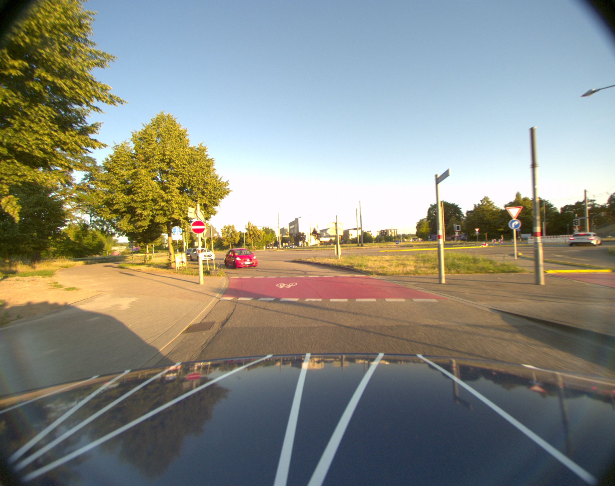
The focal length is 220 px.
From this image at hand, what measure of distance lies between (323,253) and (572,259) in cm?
2103

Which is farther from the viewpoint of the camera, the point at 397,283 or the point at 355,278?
the point at 355,278

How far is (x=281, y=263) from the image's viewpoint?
18961 mm

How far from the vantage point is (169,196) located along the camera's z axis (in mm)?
13755

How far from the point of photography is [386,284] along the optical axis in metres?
8.11

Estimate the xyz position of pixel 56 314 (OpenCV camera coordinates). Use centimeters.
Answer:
(-721, 198, 618)

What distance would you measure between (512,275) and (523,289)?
7.83ft

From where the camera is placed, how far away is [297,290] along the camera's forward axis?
793cm

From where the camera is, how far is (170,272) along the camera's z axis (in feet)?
49.7

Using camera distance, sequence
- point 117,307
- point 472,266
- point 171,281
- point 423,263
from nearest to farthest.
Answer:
1. point 117,307
2. point 472,266
3. point 171,281
4. point 423,263

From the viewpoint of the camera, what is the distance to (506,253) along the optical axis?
18.0 metres

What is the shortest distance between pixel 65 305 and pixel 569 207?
11989 cm

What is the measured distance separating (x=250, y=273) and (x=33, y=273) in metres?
18.1

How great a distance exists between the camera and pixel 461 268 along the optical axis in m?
9.52

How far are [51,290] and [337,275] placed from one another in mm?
13282

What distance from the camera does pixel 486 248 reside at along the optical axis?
2428 cm

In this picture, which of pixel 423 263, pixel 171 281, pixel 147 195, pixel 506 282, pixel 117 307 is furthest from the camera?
pixel 147 195

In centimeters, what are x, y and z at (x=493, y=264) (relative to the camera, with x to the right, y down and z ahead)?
(879, 90, 1025)

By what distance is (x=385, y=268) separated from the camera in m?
10.7

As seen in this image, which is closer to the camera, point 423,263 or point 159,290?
point 159,290

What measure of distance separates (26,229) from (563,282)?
3465 cm

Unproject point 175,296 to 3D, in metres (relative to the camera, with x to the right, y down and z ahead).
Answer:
(-4.83, 1.86, 7.80)
